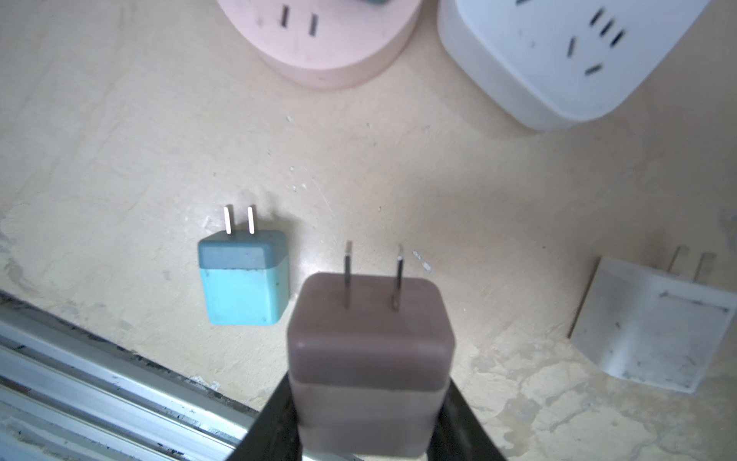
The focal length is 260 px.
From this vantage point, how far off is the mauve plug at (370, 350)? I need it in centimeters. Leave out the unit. 5.9
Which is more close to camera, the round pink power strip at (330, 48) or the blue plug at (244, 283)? round pink power strip
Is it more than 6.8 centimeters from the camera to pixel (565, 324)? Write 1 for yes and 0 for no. 1
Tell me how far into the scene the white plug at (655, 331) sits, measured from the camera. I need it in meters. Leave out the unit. 0.134
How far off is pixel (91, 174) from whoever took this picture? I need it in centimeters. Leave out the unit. 15.4
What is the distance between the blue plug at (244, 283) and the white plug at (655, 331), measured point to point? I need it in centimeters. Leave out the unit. 21.5
